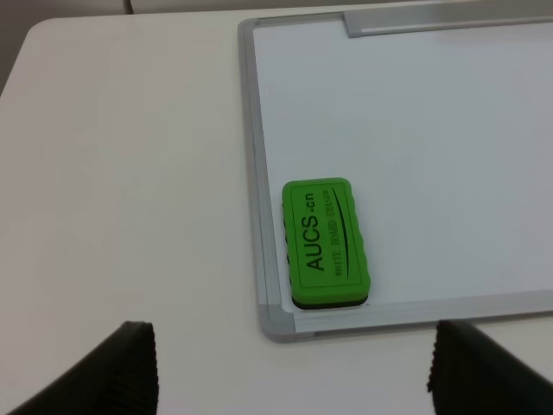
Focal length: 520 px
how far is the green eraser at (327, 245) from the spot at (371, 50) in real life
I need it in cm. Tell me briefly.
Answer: 28.0 cm
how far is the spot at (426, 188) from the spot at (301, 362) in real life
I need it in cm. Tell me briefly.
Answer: 19.4 cm
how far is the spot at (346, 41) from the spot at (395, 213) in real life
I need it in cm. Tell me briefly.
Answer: 24.1 cm
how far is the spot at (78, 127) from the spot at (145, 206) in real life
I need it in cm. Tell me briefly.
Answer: 12.4 cm
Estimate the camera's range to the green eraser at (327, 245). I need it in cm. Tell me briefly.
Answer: Looks like 40.1 cm.
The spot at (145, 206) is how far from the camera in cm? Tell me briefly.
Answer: Estimated at 45.6 cm.
